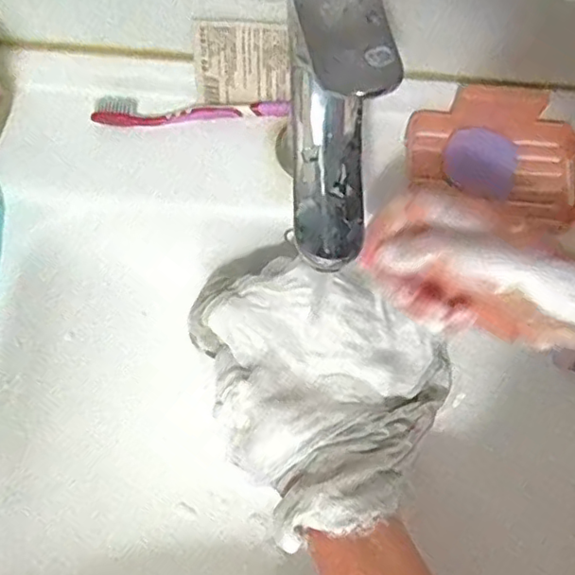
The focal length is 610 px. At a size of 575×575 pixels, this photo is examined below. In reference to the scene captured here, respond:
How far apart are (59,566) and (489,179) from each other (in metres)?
0.41

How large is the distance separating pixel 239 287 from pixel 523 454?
24.6cm

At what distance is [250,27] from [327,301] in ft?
0.63

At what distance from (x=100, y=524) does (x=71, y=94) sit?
12.64 inches

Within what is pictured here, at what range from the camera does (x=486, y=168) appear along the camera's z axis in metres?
0.46

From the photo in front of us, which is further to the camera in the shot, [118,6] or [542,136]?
[542,136]

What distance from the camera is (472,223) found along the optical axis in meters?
0.33

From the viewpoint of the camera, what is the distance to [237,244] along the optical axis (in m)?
0.50

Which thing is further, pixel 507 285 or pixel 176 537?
pixel 176 537

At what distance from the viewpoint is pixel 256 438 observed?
1.341 feet

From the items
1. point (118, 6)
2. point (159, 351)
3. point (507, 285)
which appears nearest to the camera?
point (507, 285)

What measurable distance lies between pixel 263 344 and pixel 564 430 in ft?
0.75

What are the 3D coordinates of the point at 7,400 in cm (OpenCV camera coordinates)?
(-20.1, 8.1, 43.7)

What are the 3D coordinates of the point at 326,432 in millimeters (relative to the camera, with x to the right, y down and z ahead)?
(26, 96, 403)

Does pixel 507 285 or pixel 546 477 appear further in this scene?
pixel 546 477

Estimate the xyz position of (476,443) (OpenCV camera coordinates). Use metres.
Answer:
(0.146, 0.121, 0.470)

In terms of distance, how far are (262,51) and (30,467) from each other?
33.6cm

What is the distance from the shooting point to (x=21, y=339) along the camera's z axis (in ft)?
1.48

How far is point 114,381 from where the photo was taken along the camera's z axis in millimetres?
497

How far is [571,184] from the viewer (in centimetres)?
45.3

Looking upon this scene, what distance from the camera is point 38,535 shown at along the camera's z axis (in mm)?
419

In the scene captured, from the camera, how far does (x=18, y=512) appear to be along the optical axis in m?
0.42

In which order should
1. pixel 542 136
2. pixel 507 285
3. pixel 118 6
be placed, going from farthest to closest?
pixel 542 136
pixel 118 6
pixel 507 285
